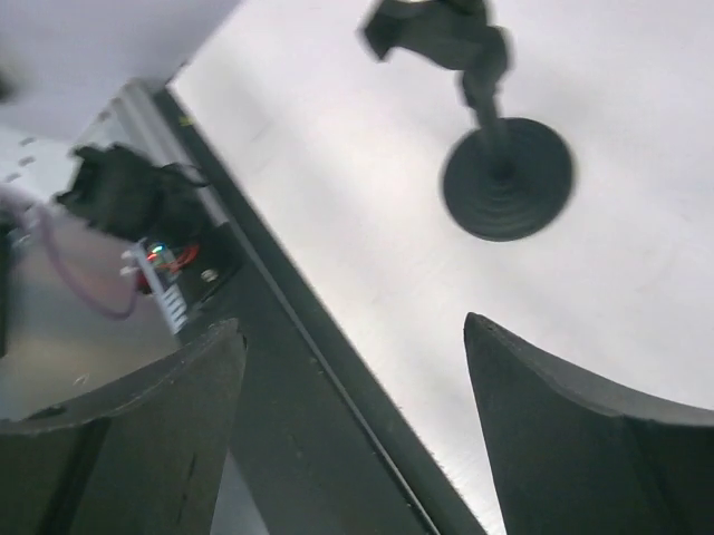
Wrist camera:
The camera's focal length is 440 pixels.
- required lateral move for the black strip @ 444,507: right
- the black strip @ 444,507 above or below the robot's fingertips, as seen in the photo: below
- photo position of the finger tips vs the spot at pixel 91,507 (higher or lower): higher
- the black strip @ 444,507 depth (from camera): 34.2 cm
